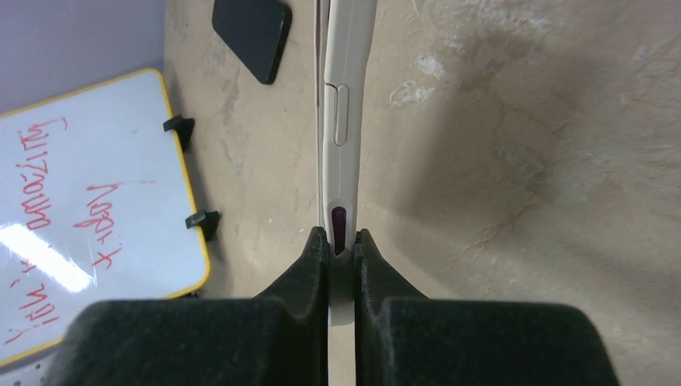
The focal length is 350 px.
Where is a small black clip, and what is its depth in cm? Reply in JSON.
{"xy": [204, 219], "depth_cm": 42.7}
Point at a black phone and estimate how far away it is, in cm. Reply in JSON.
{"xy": [251, 22], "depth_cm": 32.4}
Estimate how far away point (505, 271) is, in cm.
16.8
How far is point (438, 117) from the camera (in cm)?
18.9
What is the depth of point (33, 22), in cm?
50.3
